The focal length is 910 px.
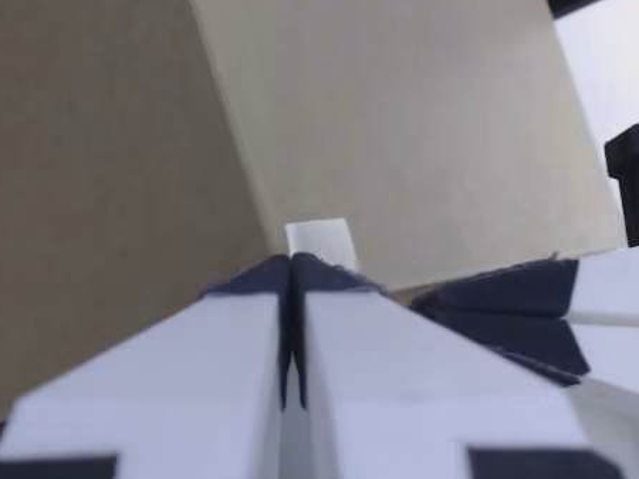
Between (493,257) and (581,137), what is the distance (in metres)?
0.226

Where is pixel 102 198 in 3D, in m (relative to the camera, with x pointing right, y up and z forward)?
(-0.046, 0.009, 0.192)

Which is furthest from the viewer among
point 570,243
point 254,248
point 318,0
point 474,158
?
point 570,243

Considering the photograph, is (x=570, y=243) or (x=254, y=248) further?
(x=570, y=243)

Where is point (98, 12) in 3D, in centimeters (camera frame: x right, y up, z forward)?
(-4.6, 4.8, 18.9)

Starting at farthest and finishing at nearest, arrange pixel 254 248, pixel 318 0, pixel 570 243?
pixel 570 243
pixel 318 0
pixel 254 248

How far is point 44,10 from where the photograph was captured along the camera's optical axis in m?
0.196

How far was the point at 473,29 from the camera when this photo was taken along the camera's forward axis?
365 mm

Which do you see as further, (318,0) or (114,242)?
(318,0)

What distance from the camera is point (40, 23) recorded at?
196 mm

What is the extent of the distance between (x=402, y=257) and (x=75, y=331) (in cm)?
8.2

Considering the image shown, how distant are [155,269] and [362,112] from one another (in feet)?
0.254

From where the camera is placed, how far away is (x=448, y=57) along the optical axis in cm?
32.0

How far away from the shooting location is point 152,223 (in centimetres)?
18.7

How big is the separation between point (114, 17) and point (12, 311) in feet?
0.236

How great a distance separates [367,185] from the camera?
0.734ft

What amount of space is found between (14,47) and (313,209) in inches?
2.99

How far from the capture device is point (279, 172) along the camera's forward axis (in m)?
0.187

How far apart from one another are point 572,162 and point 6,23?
316 mm

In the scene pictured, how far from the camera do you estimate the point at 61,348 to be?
203 millimetres

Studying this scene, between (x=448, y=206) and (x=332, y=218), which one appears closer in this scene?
(x=332, y=218)

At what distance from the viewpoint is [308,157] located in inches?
7.95

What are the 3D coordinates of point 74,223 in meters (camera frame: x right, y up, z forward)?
(-0.053, 0.003, 0.196)
